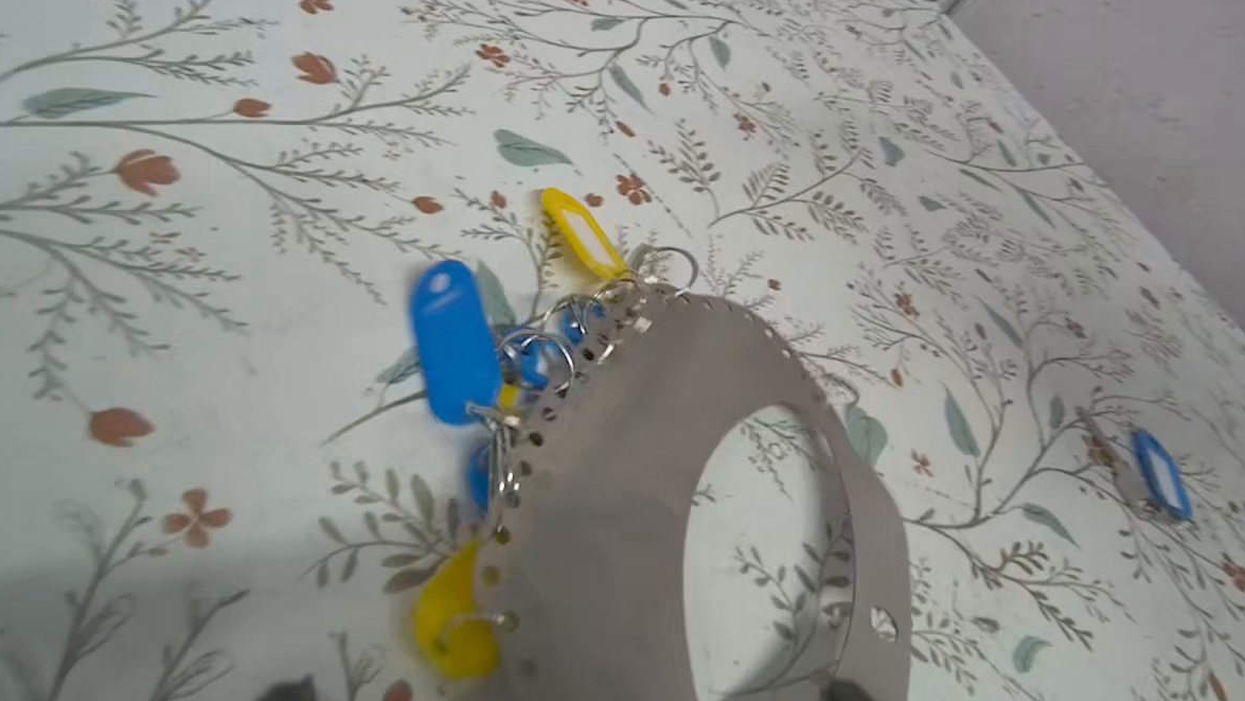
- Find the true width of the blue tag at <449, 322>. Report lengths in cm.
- 2.1cm.
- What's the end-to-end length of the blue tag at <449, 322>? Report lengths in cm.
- 4.8cm.
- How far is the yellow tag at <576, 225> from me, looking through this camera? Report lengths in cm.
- 25.3cm.
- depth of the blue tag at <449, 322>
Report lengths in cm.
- 20.4cm.
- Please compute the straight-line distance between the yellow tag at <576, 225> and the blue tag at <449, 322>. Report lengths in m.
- 0.069m.
